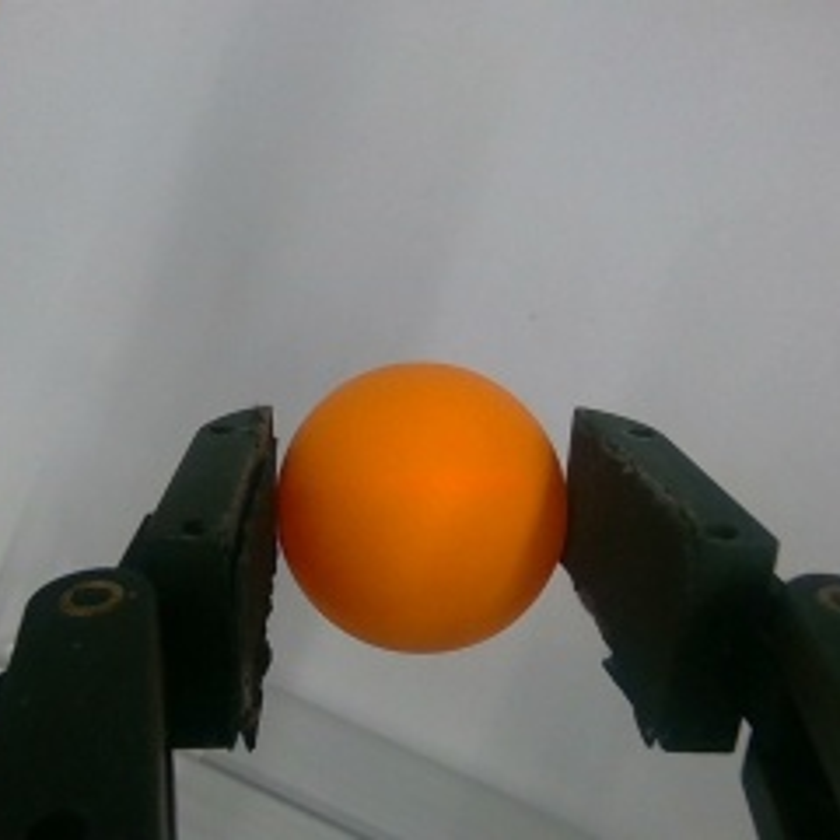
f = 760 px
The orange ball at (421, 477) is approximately 3 centimeters in width.
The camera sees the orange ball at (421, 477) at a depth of 8 centimeters.
